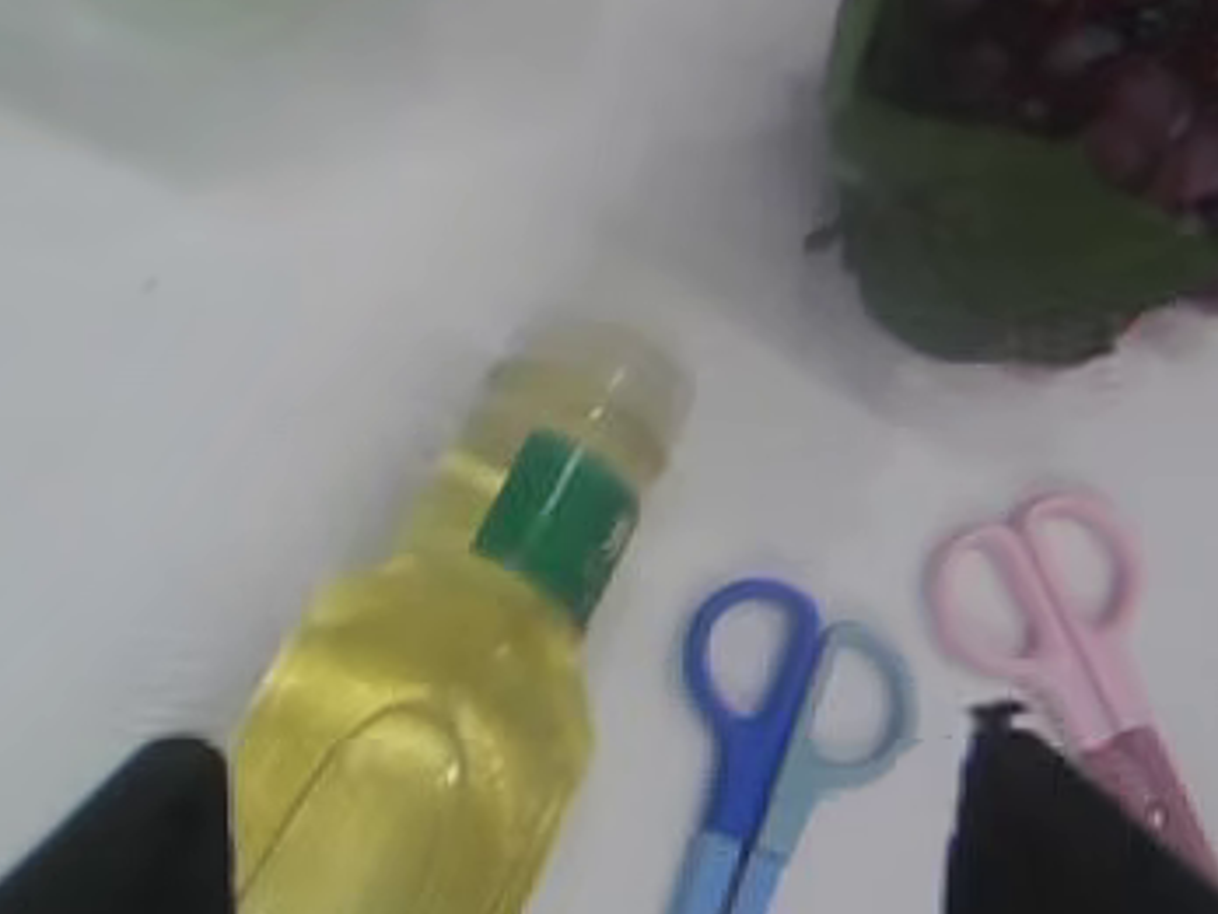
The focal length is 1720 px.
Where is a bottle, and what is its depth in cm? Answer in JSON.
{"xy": [404, 845], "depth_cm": 28.3}
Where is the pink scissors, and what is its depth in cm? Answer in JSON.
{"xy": [1069, 649], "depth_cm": 38.0}
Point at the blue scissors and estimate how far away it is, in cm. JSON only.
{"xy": [736, 845], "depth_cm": 34.8}
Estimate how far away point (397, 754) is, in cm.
28.8
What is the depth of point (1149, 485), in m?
0.404
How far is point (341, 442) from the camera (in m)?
0.363
